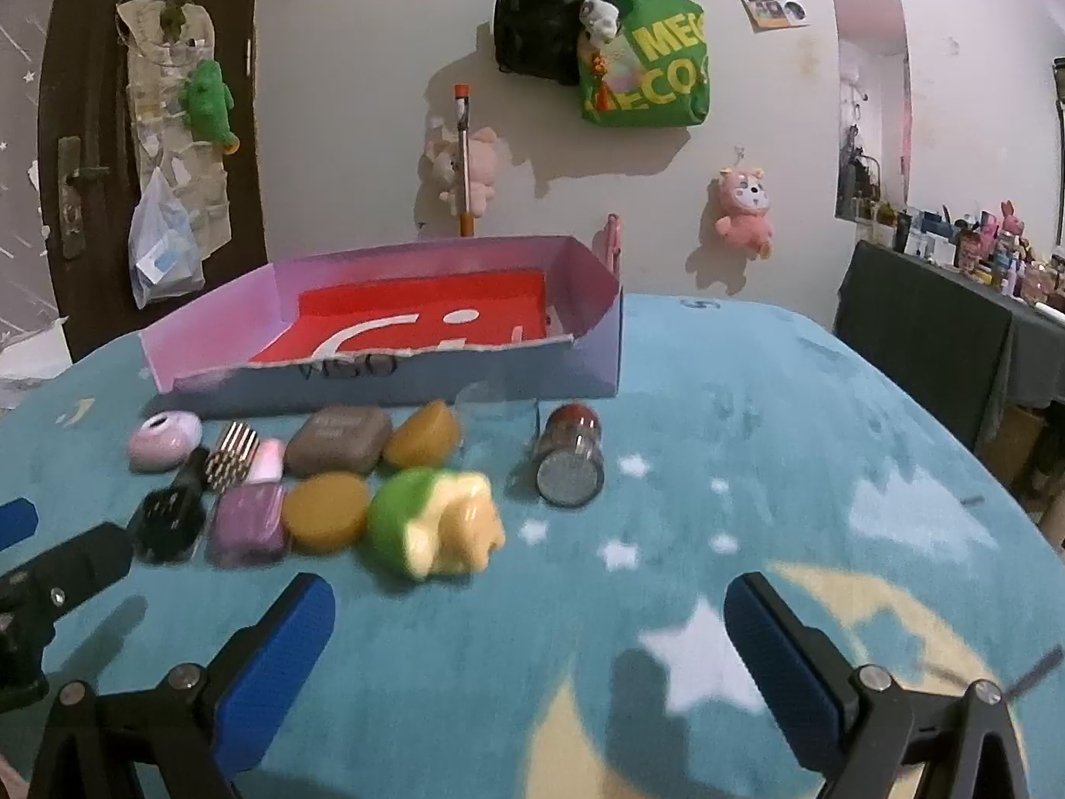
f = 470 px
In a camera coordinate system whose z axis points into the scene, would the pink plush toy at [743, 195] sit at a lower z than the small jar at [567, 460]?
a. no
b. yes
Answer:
a. no
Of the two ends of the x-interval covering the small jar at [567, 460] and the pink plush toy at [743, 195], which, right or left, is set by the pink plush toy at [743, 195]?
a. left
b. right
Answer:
b. right
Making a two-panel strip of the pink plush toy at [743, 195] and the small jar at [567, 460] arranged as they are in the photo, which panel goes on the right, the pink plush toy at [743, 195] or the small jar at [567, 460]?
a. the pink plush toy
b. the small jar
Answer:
a. the pink plush toy
